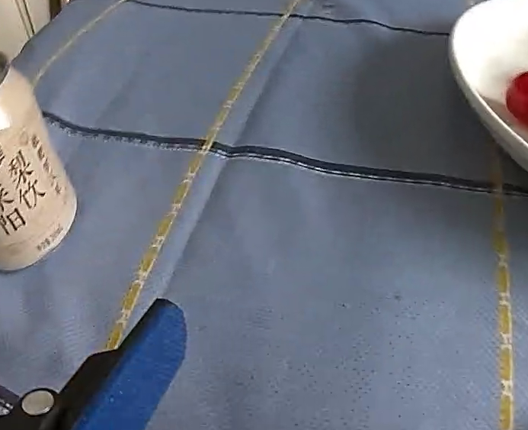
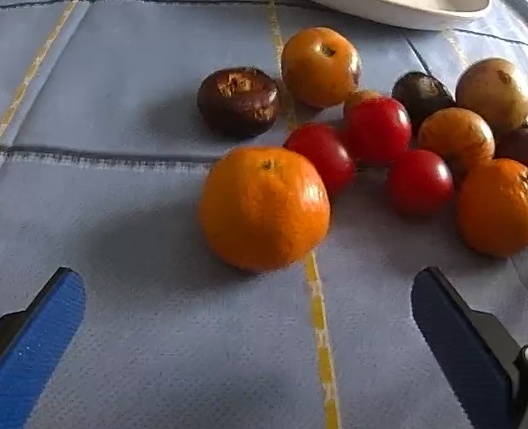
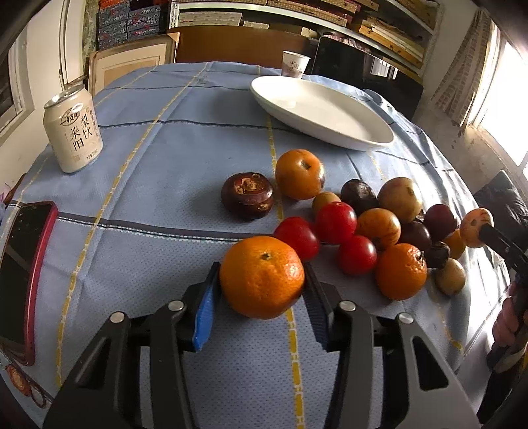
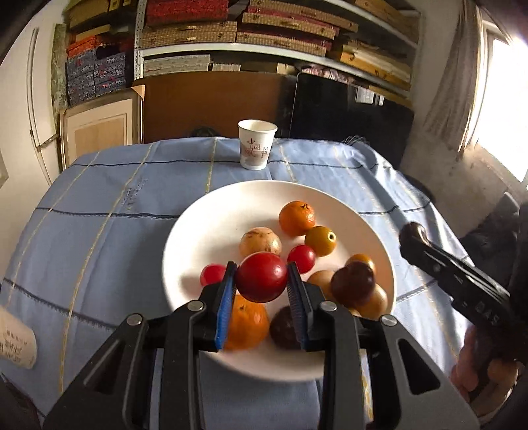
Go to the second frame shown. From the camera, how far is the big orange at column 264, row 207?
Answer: Roughly 129 millimeters.
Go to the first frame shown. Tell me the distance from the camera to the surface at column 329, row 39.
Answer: It's roughly 327 millimeters from the lens.
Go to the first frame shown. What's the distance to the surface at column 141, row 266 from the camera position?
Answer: 211 millimeters or so.
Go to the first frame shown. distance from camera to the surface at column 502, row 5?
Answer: Somewhere near 286 millimeters.
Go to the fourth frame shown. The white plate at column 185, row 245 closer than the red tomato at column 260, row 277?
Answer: No
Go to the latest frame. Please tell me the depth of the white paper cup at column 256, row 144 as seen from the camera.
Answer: The depth is 344 millimeters.
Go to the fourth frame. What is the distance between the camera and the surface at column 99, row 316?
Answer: It's 144 millimeters away.
